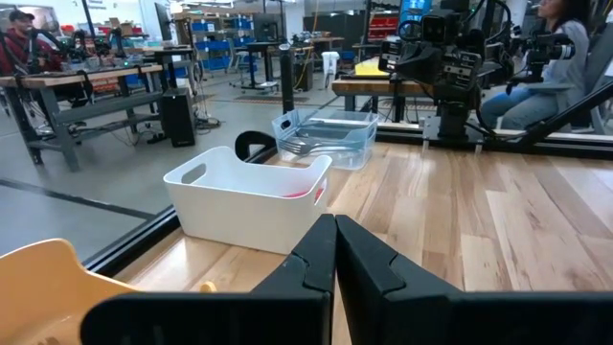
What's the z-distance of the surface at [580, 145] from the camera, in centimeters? Its depth is about 63 cm.
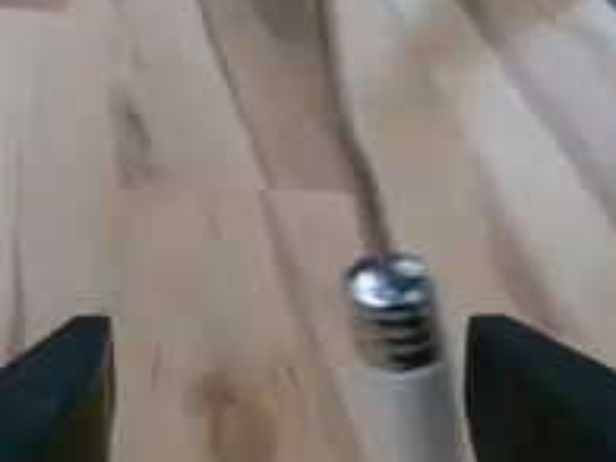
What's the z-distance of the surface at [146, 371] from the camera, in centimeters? Its depth is about 27 cm.
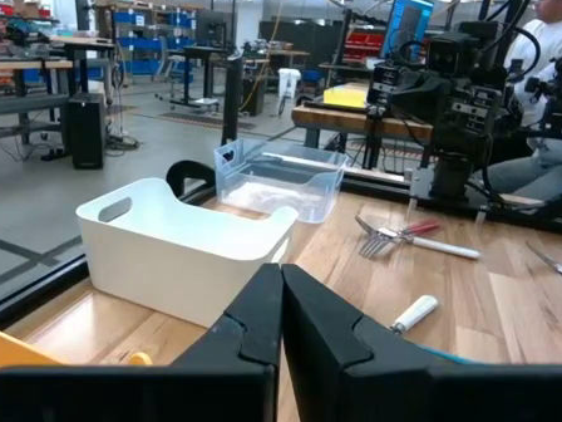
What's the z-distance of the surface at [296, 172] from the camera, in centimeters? Its depth is about 81 cm.
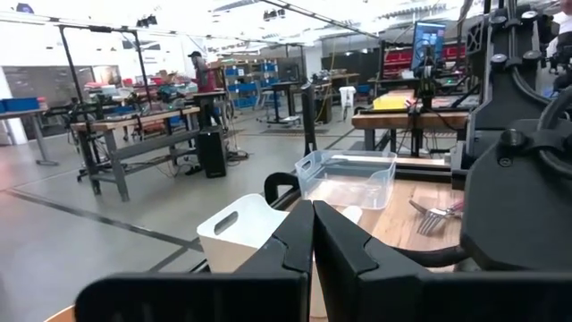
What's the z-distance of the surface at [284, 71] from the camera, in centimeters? Its depth is about 576 cm.
